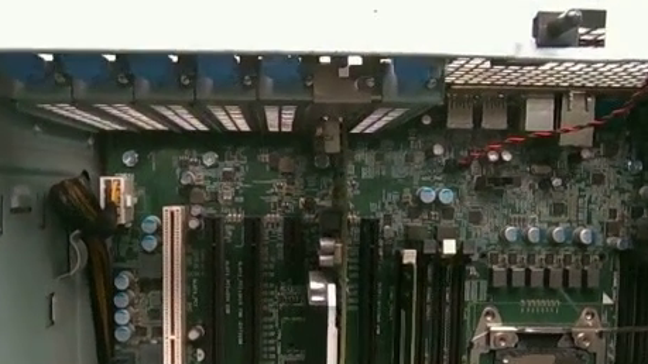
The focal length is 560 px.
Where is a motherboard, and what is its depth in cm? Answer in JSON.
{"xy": [326, 278], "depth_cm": 24.1}
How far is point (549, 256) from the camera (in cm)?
30.1
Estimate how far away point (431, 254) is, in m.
0.284
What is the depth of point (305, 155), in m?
0.295
